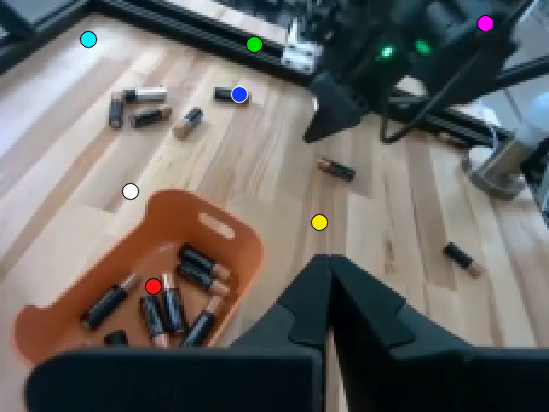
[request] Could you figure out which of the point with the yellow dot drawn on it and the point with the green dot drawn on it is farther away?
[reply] The point with the green dot drawn on it
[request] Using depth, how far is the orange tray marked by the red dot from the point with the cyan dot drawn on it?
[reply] 38.3 centimeters
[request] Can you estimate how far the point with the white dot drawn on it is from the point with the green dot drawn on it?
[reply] 35.6 centimeters
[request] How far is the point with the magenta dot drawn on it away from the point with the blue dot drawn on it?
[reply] 31.5 centimeters
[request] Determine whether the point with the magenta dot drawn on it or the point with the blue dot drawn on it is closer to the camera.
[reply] The point with the magenta dot drawn on it
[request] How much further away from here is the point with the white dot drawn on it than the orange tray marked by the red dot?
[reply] 6.2 centimeters
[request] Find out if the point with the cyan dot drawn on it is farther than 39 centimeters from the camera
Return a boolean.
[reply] True
